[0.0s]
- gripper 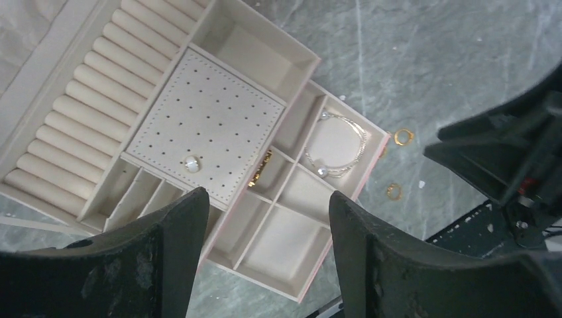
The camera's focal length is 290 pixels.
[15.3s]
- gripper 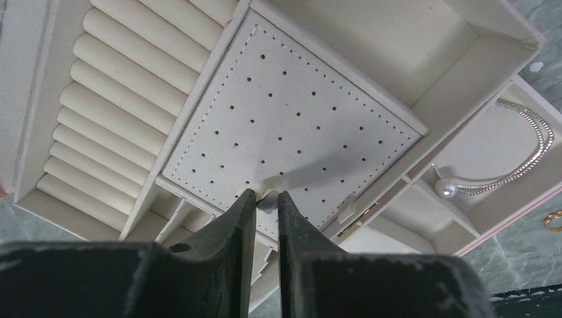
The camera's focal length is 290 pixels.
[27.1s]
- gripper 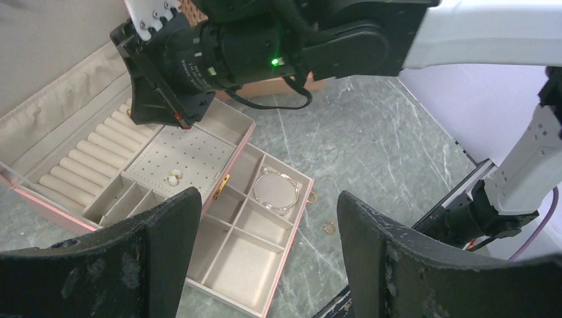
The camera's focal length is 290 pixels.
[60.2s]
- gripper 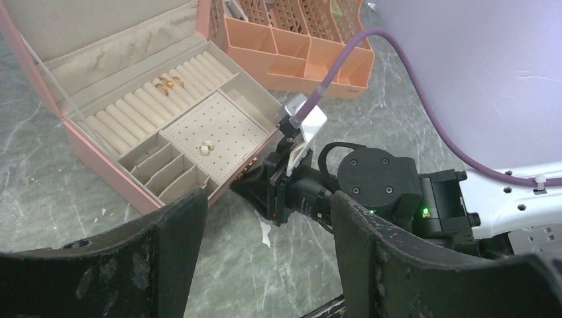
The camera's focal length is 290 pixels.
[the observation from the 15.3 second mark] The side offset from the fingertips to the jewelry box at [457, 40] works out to 0.094 m to the right.
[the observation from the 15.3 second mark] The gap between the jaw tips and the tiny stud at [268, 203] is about 0.009 m.
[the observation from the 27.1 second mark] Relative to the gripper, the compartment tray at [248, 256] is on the left.
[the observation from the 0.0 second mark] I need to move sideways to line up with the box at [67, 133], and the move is 0.166 m to the left.
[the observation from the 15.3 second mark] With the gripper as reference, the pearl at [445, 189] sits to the right.
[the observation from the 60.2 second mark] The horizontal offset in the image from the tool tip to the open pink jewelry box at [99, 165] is 0.201 m to the left.
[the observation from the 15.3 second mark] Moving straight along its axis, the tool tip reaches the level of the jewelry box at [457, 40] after 0.056 m.
